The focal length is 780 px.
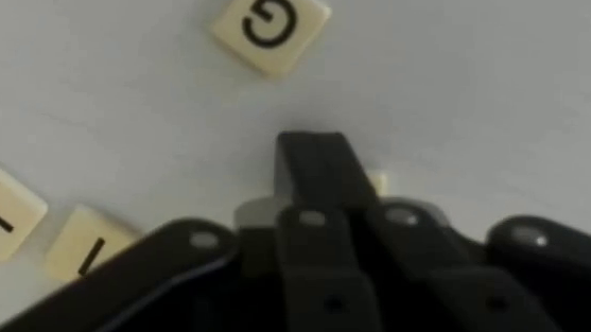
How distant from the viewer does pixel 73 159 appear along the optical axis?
0.577ft

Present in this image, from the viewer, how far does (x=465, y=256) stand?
0.404ft

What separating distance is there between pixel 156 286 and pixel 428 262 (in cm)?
4.0

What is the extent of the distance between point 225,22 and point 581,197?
8.9 centimetres

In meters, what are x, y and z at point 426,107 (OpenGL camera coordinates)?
(0.028, 0.013, -0.177)

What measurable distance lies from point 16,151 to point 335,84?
75 millimetres

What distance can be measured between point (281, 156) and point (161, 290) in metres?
0.06

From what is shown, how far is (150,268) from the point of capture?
0.11 m

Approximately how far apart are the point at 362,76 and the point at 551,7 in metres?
0.04

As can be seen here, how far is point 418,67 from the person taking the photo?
0.17 meters

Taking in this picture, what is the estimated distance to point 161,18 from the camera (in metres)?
0.17

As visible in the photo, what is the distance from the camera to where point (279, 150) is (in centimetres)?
16.3

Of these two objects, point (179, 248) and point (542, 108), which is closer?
point (179, 248)

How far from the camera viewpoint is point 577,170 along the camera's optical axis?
7.30 inches

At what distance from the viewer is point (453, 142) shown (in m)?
0.18

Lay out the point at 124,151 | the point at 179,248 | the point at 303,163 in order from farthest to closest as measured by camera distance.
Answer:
the point at 124,151 > the point at 303,163 > the point at 179,248

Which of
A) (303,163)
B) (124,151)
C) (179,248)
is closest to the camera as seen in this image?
(179,248)

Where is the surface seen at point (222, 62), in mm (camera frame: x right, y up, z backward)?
(-16, 23, -170)

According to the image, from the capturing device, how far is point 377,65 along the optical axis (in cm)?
17.3

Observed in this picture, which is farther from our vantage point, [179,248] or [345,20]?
[345,20]

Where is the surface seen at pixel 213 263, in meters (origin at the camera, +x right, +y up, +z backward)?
(-0.012, -0.014, -0.117)

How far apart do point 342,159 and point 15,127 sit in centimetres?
7.5
